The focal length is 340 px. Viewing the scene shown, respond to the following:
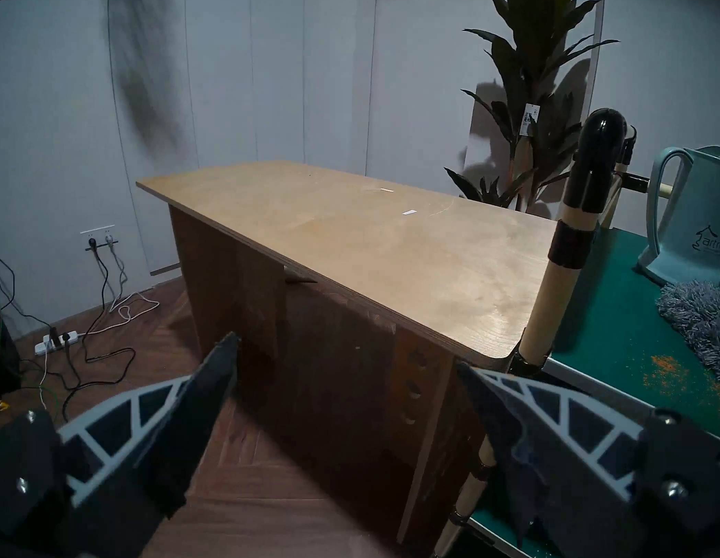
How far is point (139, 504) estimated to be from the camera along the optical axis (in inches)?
2.37

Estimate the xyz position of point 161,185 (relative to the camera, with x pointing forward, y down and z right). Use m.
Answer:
(0.974, -0.289, -0.612)

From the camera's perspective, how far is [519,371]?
32.6cm

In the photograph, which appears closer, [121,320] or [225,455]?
[225,455]

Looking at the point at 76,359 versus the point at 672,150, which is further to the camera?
the point at 76,359

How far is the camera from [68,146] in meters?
1.33

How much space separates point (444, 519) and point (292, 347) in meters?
0.91

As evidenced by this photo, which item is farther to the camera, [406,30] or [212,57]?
[406,30]

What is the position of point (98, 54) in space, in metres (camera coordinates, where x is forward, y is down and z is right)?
(1.264, -1.051, -1.220)

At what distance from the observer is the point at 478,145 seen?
1629 mm

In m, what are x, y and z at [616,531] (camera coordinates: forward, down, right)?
(0.047, 0.045, 0.046)

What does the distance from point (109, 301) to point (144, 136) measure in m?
0.93

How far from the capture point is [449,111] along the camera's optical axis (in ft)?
5.95

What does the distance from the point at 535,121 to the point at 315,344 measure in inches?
52.89

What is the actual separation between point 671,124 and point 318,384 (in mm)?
1867

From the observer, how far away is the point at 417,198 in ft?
3.00

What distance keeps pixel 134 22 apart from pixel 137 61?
0.627 ft

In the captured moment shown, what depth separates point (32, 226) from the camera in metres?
1.32

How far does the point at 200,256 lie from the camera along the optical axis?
122.9 centimetres

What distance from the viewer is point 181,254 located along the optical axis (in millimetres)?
1174

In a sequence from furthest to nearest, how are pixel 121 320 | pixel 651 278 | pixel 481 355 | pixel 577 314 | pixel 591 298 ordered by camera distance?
pixel 121 320 → pixel 651 278 → pixel 591 298 → pixel 577 314 → pixel 481 355

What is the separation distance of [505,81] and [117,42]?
5.812ft

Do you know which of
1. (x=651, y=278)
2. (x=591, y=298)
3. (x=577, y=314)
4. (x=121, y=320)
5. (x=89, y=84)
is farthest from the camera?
(x=121, y=320)
